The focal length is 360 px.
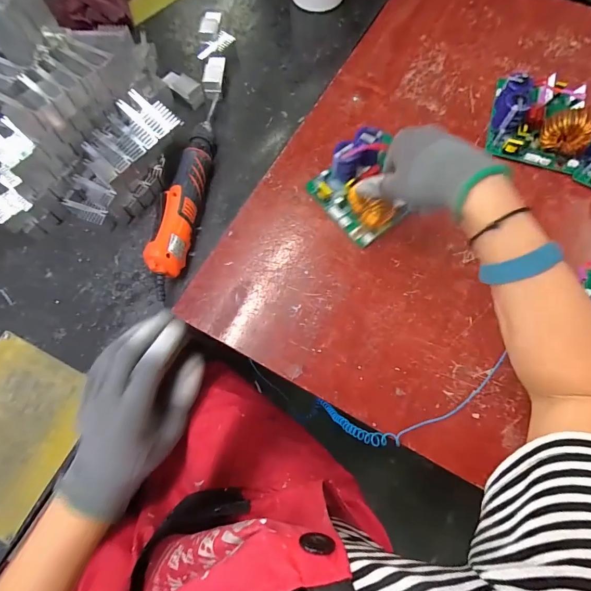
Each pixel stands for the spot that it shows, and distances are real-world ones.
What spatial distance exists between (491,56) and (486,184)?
17.39 inches

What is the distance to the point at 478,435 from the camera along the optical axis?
38.8 cm

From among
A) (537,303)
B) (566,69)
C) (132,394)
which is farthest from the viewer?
(566,69)

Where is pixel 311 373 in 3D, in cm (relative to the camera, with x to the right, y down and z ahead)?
(1.8, 8.9, 41.4)

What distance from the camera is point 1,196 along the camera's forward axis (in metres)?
0.45

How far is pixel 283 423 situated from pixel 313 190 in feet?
1.25

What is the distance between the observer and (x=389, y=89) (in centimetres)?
56.5

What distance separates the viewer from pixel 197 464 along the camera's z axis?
0.60 m

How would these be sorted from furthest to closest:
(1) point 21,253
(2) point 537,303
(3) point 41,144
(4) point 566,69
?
(4) point 566,69
(1) point 21,253
(3) point 41,144
(2) point 537,303

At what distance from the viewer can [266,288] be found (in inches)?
17.70

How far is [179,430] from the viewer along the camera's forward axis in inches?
11.90

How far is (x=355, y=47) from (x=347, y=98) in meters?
0.12

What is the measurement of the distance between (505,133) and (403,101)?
15.4cm

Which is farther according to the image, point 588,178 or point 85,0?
point 85,0

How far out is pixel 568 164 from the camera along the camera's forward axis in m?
0.50

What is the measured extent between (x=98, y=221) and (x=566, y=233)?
59.8 cm

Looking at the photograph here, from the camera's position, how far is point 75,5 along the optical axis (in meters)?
0.59

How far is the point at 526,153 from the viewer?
1.649ft

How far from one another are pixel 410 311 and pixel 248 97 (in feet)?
1.36

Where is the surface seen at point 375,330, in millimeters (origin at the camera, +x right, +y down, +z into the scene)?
(95, 41, 431)

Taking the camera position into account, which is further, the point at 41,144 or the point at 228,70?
the point at 228,70

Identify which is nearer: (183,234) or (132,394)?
(132,394)

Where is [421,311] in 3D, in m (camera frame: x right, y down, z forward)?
(0.151, 0.019, 0.438)
